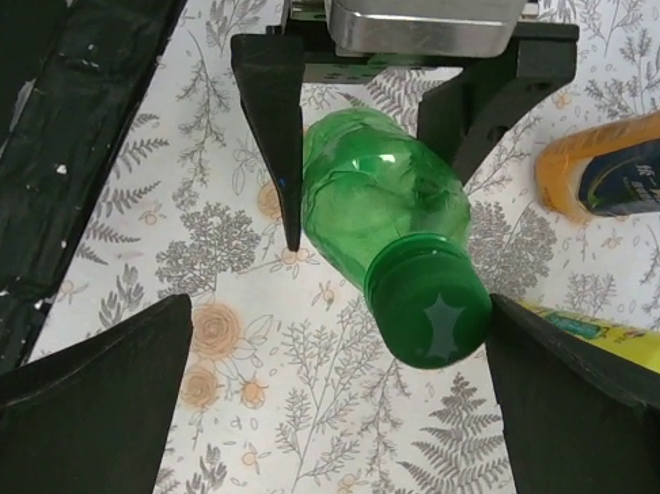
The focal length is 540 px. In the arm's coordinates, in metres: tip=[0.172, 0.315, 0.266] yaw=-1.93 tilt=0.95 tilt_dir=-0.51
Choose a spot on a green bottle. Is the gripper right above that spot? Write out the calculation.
Green bottle: at (385, 205)
Going straight down, the gripper lands at: (273, 285)
Error right in the image ≈ 0.020 m
Error up in the image ≈ 0.032 m
Image right, in the arm's axes = (cos(yaw), sin(yaw)) = (cos(-1.93), sin(-1.93)) = (-0.352, -0.936)
Image up, in the arm's axes = (-sin(yaw), cos(yaw)) = (0.936, -0.352)
Move = error right × image right + error up × image up = 0.020 × (-0.352, -0.936) + 0.032 × (0.936, -0.352) = (0.023, -0.030) m
Target = tip + move = (0.172, 0.315) + (0.023, -0.030) = (0.195, 0.285) m
Length of the move = √(0.023² + (-0.030)²) = 0.038 m
Lined up (within 0.02 m)? 0.038 ≥ 0.02, so no
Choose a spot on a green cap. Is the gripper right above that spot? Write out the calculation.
Green cap: at (427, 297)
Going straight down, the gripper lands at: (273, 285)
Error right in the image ≈ 0.019 m
Error up in the image ≈ 0.004 m
Image right, in the arm's axes = (cos(yaw), sin(yaw)) = (cos(-1.93), sin(-1.93)) = (-0.352, -0.936)
Image up, in the arm's axes = (-sin(yaw), cos(yaw)) = (0.936, -0.352)
Move = error right × image right + error up × image up = 0.019 × (-0.352, -0.936) + 0.004 × (0.936, -0.352) = (-0.003, -0.019) m
Target = tip + move = (0.172, 0.315) + (-0.003, -0.019) = (0.169, 0.296) m
Length of the move = √((-0.003)² + (-0.019)²) = 0.019 m
Lined up (within 0.02 m)? 0.019 < 0.02, so yes
